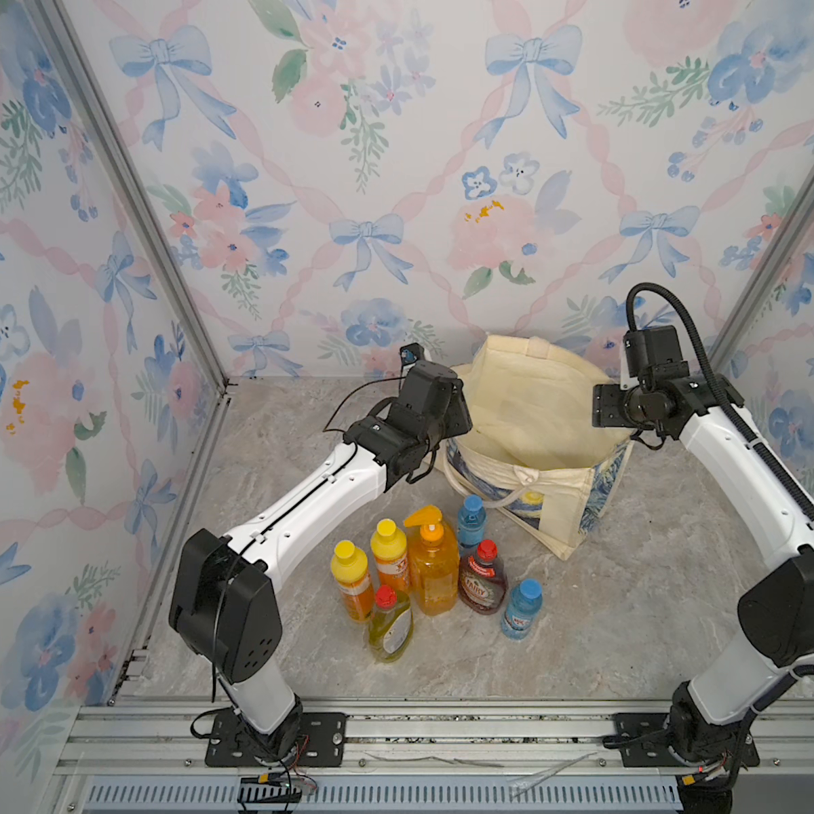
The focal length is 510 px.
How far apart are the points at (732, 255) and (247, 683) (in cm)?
112.1
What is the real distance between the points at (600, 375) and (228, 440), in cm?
79.5
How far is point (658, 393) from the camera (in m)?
0.62
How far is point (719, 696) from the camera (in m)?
0.62
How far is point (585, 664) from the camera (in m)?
0.83
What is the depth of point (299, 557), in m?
0.50
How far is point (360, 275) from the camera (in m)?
1.06
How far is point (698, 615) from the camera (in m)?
0.88
